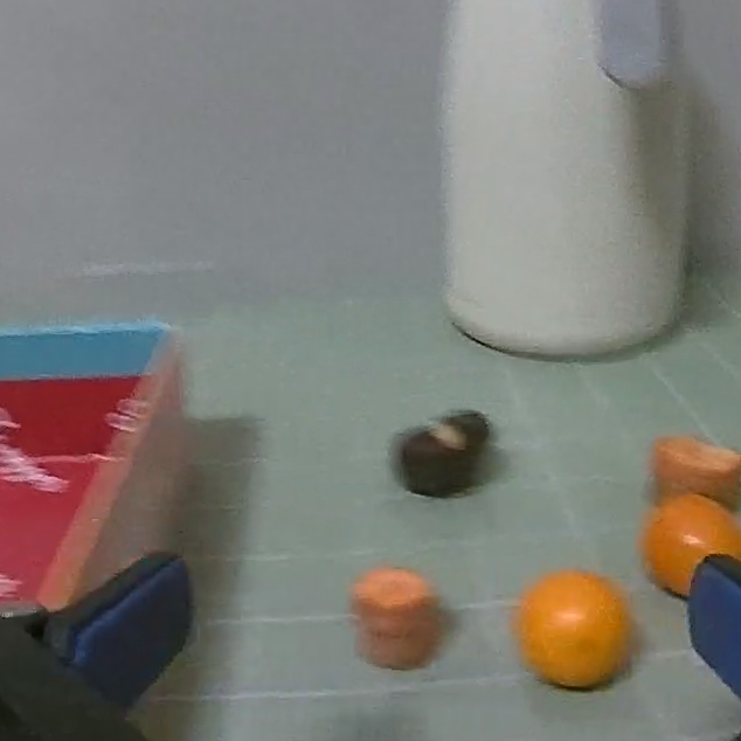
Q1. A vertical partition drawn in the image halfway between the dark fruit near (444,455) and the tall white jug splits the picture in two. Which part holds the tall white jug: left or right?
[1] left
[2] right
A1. [2]

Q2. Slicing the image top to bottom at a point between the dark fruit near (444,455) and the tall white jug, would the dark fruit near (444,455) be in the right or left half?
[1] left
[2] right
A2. [1]

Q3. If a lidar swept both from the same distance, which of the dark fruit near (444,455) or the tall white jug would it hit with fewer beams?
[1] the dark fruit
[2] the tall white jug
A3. [1]

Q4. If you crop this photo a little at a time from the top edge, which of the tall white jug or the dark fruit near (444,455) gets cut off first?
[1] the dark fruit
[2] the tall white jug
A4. [2]

